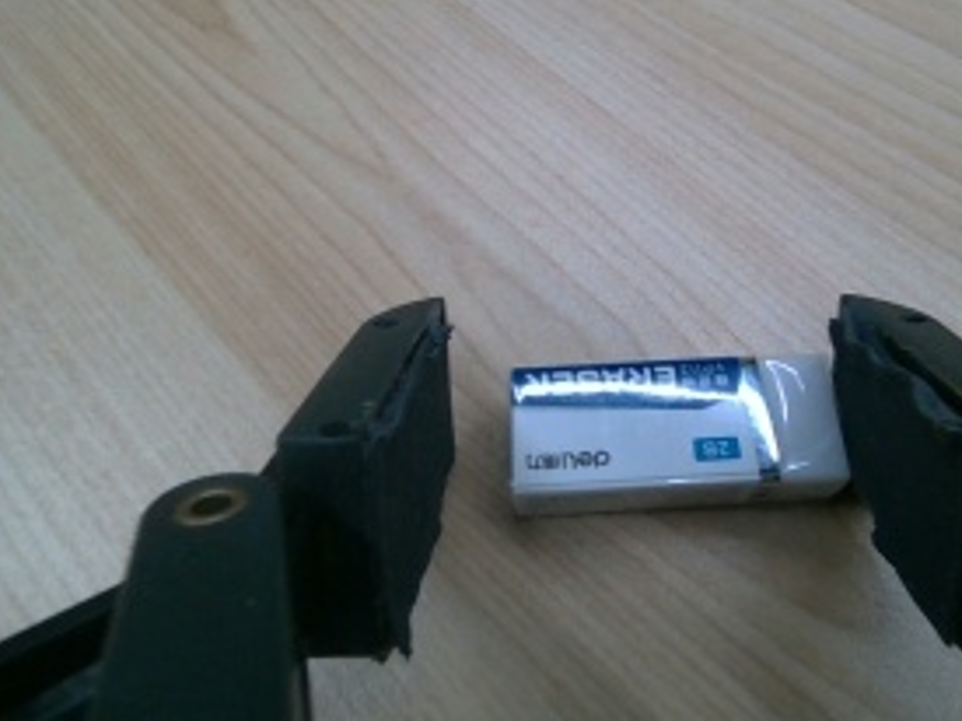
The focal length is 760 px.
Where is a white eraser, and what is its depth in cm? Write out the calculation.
Pixel: (680, 435)
Endpoints: (512, 442), (837, 424)
Apparent size = √((837 − 512)² + (442 − 424)²) = 325 px
Actual size ≈ 4.0 cm
Distance from the camera = focal length × actual size ÷ apparent size = 760 × 4.0 ÷ 325 = 9.4 cm
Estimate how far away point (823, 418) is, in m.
0.088
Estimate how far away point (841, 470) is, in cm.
9.1
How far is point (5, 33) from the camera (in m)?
0.151
